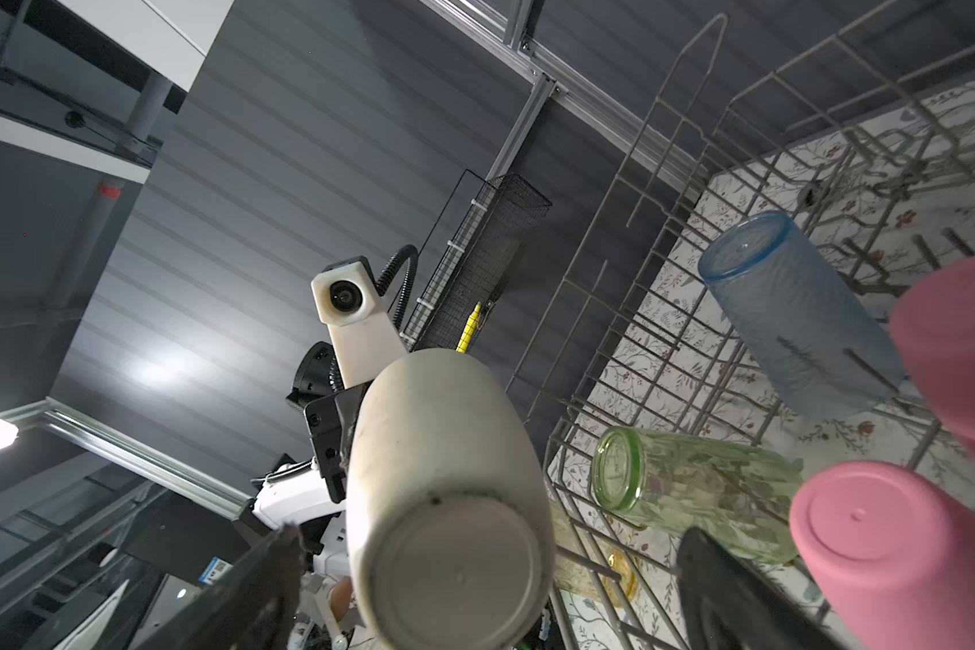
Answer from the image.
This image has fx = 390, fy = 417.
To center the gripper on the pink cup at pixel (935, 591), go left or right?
right
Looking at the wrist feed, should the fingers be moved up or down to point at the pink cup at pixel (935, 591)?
down
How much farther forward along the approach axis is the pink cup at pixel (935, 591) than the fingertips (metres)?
roughly 0.024 metres
